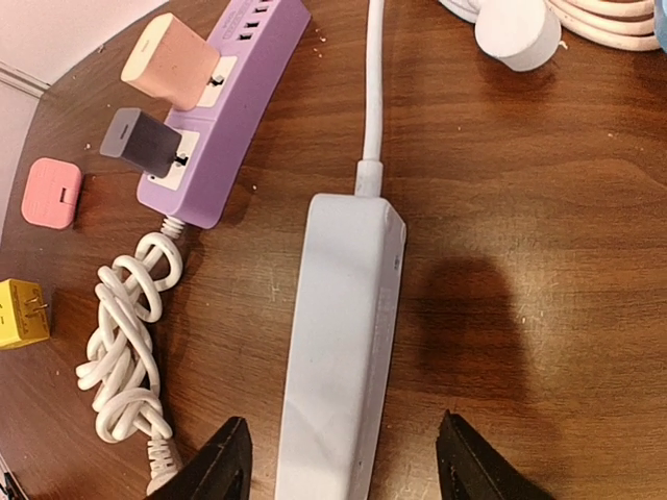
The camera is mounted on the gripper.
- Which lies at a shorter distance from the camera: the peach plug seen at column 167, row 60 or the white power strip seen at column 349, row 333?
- the white power strip
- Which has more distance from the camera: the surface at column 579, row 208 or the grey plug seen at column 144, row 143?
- the grey plug seen at column 144, row 143
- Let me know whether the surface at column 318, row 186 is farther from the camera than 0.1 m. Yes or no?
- yes
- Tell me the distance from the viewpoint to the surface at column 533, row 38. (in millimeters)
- about 104 mm
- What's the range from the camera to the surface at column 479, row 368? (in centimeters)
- about 12.9 cm
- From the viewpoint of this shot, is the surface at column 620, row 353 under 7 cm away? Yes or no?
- no
